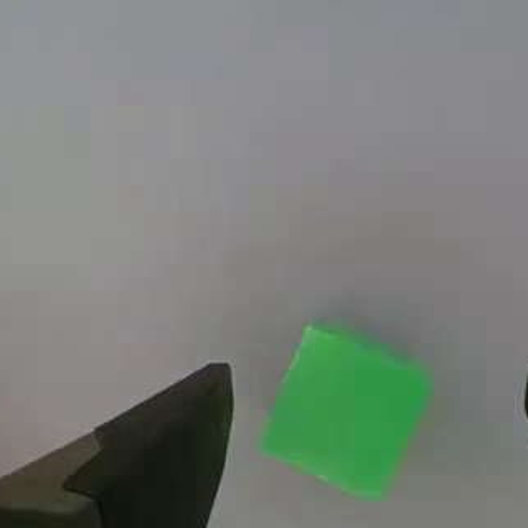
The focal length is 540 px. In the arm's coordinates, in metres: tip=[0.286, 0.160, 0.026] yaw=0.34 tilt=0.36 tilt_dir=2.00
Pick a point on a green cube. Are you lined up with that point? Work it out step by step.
Green cube: pixel (345, 410)
Going straight down, the gripper lands at: (380, 389)
Error right in the picture ≈ -0.008 m
Error up in the picture ≈ -0.005 m
Picture right, in the arm's axes = (cos(yaw), sin(yaw)) = (cos(0.34), sin(0.34)) = (0.943, 0.333)
Picture up, in the arm's axes = (-sin(yaw), cos(yaw)) = (-0.333, 0.943)
Move = error right · picture right + error up · picture up = -0.008 · (0.943, 0.333) + (-0.005) · (-0.333, 0.943) = (-0.006, -0.007) m
Target = tip + move = (0.286, 0.160) + (-0.006, -0.007) = (0.280, 0.153) m
Length of the move = √((-0.006)² + (-0.007)²) = 0.009 m
Lined up (within 0.02 m)? 0.009 < 0.02, so yes
